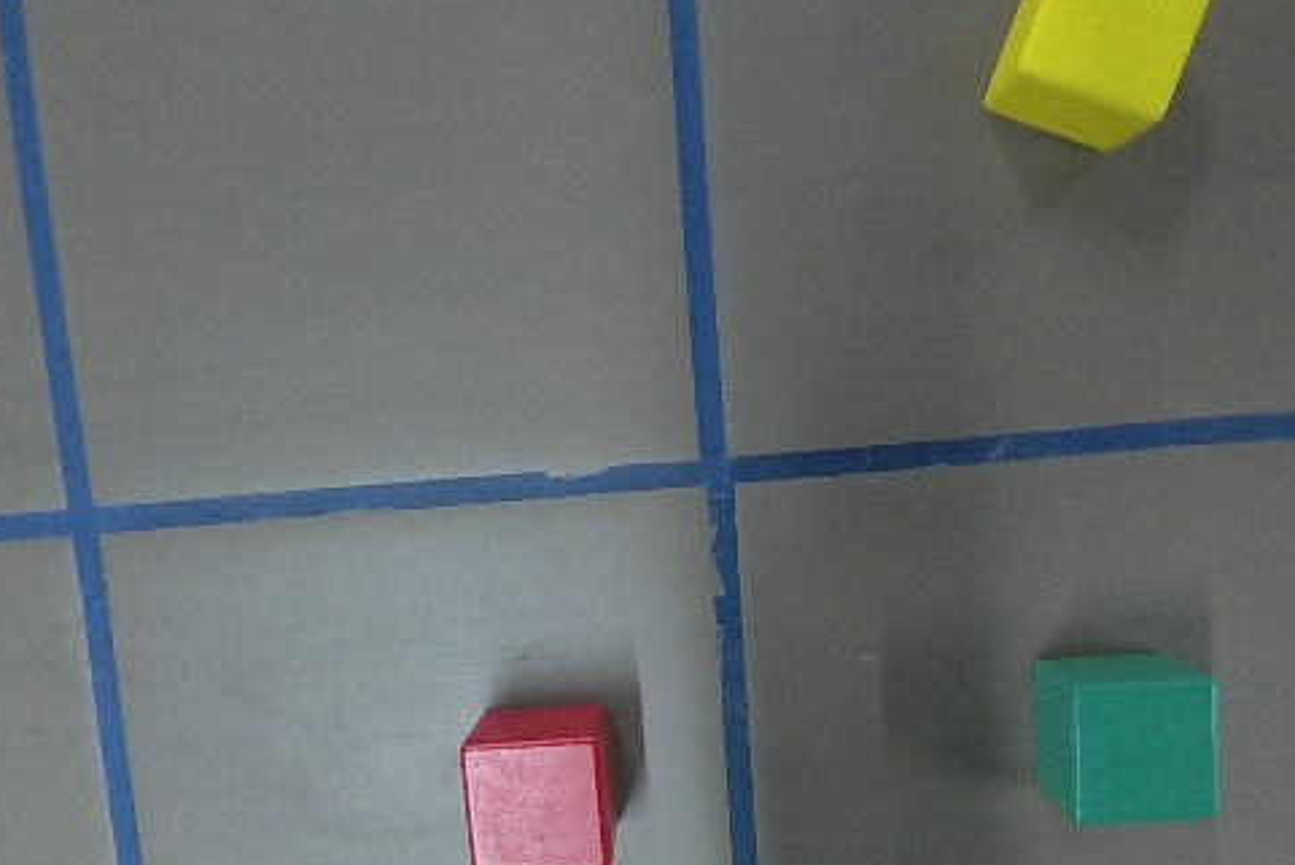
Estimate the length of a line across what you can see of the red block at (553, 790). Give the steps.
Physical size ≈ 5.0 cm
Opposite edges: (466, 795), (611, 787)
Size in pixels = √((611 - 466)² + (795 - 787)²) = 145 px
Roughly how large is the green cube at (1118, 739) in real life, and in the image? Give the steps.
Physical size ≈ 6.1 cm
Opposite edges: (1038, 743), (1219, 735)
Size in pixels = √((1219 - 1038)² + (743 - 735)²) = 181 px
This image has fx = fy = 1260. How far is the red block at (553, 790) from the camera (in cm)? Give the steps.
Depth = focal length × physical size / size in pixels = 1260 × 5.0 / 145 = 43.4 cm
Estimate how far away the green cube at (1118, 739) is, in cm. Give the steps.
Depth = focal length × physical size / size in pixels = 1260 × 6.1 / 181 = 42.5 cm
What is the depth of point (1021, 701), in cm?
47.8
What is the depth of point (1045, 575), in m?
0.467
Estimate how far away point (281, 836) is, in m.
0.498
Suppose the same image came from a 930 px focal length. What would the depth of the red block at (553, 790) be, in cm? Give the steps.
Depth = focal length × physical size / size in pixels = 930 × 5.0 / 145 = 32.1 cm
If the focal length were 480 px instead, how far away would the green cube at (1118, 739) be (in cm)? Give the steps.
Depth = focal length × physical size / size in pixels = 480 × 6.1 / 181 = 16.2 cm
